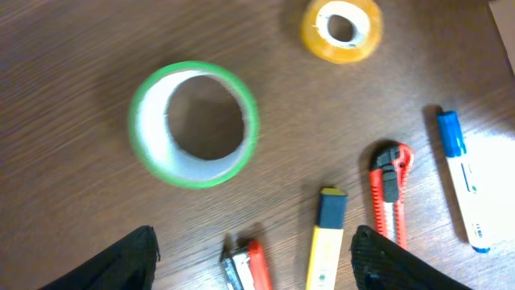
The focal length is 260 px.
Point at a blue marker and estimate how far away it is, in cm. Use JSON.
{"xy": [463, 181], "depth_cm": 22.5}
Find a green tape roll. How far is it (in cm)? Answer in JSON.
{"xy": [153, 128], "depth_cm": 20.5}
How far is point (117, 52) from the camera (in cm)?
22.1
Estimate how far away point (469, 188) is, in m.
0.23
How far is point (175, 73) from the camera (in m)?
0.18
